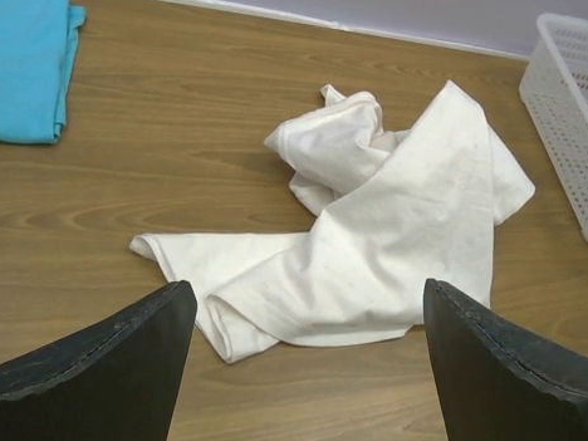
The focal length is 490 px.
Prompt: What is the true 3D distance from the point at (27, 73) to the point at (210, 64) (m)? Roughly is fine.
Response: 0.19

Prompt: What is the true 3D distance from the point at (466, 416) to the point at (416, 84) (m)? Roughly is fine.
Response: 0.62

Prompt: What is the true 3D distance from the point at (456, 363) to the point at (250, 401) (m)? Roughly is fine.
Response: 0.31

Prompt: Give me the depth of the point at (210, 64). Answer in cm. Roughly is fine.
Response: 58

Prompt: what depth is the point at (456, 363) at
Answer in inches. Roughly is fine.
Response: 4

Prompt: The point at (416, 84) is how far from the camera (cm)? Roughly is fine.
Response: 66

